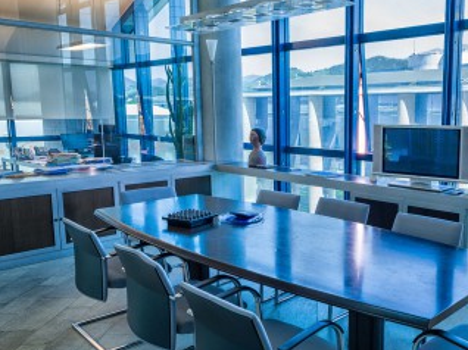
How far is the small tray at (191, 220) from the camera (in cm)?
313.8
